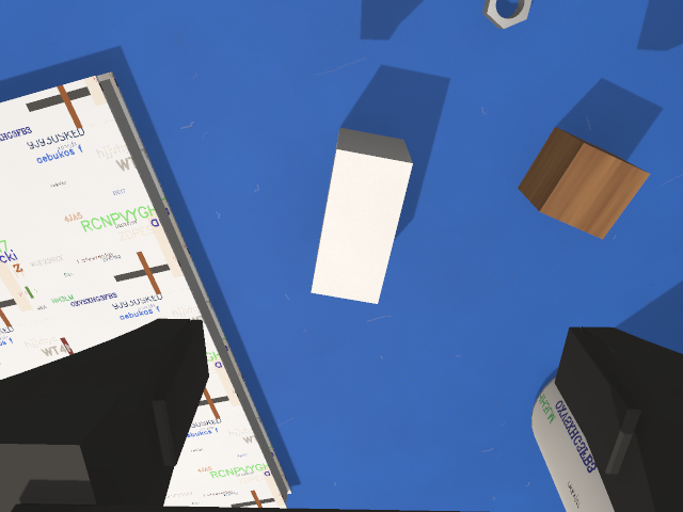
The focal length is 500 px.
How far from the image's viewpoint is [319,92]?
0.577 ft

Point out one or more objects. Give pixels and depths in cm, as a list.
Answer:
- book (114, 275): 19.6 cm
- cube (581, 184): 16.2 cm
- block (361, 214): 16.1 cm
- nut (510, 20): 15.8 cm

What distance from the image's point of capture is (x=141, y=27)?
0.168 metres

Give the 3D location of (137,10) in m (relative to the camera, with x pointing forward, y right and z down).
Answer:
(0.166, -0.068, -0.082)

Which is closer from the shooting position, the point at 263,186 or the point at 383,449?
the point at 263,186

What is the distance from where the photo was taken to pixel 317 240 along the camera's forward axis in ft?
0.659

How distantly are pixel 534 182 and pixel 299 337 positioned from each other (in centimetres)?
11.6

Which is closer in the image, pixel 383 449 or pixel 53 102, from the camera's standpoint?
pixel 53 102

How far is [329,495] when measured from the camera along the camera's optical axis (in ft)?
0.873

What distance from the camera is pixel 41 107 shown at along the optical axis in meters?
0.168

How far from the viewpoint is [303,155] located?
18.6 cm

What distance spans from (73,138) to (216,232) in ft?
0.196

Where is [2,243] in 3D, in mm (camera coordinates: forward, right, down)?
(191, -130, -5)

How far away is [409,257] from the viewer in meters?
0.203

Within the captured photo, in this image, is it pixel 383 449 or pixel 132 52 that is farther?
pixel 383 449

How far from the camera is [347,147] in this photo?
0.512 feet

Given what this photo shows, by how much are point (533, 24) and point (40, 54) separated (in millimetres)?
168
